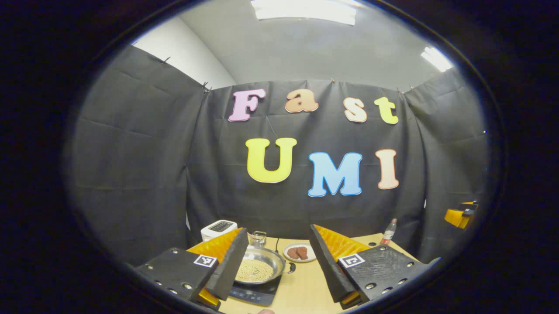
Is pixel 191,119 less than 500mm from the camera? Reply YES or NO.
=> NO.
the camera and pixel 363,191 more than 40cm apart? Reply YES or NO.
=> YES.
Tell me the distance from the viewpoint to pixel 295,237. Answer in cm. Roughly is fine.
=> 86cm.
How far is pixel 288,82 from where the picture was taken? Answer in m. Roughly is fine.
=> 1.03m.
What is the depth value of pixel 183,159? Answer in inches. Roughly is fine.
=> 38in.
